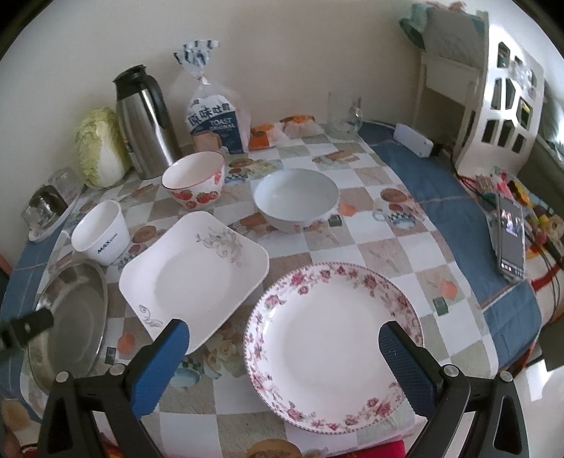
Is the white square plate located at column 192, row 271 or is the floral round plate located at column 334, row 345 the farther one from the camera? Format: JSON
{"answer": "white square plate"}
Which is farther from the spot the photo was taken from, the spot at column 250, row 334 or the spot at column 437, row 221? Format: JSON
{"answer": "spot at column 437, row 221"}
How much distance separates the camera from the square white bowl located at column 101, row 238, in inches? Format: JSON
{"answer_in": 10.4}
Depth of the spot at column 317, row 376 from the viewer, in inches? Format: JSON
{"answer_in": 7.3}
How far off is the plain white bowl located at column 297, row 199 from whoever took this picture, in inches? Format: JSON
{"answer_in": 13.1}
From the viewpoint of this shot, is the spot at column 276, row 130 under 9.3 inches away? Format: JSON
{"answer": false}
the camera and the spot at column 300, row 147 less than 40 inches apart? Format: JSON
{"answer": true}
